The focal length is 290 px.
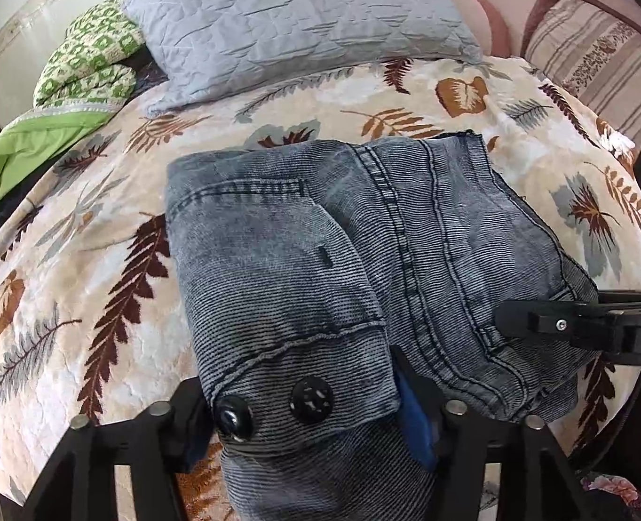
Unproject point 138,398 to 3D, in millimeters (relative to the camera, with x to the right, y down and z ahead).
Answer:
(-119, 90, 145)

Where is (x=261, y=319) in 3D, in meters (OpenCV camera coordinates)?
(-0.018, 0.018, 0.088)

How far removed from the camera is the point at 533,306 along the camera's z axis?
0.109 meters

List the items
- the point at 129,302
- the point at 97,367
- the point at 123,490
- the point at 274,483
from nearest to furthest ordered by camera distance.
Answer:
the point at 274,483
the point at 123,490
the point at 97,367
the point at 129,302

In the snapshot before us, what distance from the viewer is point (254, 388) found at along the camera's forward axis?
7.8cm

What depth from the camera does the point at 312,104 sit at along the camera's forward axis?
349 millimetres

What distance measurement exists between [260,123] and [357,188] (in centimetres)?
25.2

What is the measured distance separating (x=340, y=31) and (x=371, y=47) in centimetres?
6.2

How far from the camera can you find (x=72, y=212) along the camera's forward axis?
0.285 metres

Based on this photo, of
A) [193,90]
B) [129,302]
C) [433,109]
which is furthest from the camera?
[193,90]

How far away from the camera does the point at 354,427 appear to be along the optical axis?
0.280 ft

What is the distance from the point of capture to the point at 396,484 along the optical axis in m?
0.081

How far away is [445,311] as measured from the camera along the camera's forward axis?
128 millimetres

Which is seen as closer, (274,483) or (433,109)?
(274,483)

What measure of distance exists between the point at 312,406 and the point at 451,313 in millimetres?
84

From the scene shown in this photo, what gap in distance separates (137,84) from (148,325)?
568 millimetres

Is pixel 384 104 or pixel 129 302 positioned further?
pixel 384 104

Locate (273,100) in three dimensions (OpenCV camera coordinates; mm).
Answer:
(-66, -234, 371)

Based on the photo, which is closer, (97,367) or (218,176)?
(218,176)

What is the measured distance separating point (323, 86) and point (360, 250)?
1.200 feet

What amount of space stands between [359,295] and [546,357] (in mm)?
114

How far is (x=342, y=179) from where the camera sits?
0.482 feet

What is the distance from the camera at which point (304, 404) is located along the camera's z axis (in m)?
0.080
